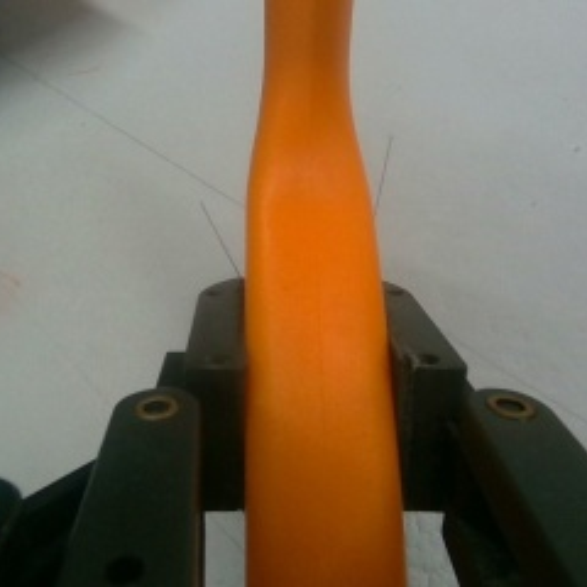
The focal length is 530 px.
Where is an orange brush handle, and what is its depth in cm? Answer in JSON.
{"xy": [324, 495], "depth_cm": 7.2}
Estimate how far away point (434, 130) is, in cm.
21.6
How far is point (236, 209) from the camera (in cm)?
22.1
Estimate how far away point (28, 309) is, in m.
0.222
